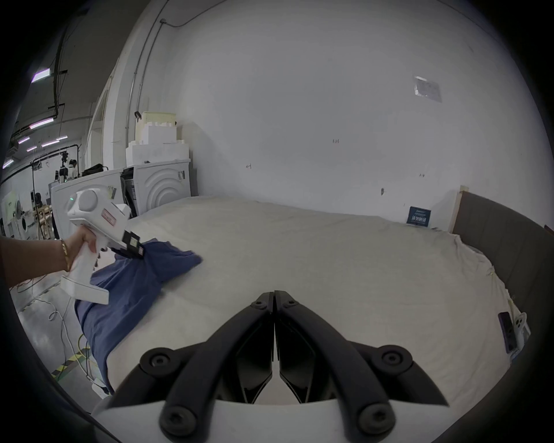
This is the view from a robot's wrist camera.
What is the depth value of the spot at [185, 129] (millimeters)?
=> It's roughly 1370 millimeters from the lens.
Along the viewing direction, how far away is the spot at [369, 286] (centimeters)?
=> It's roughly 37.4 centimeters from the lens.
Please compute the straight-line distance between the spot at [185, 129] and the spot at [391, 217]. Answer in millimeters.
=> Best guess: 2006 millimeters.
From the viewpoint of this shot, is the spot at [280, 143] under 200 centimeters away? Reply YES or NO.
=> YES.
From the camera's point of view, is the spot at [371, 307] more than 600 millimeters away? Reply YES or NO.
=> NO.
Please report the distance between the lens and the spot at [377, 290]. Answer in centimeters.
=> The depth is 35.5 centimeters.
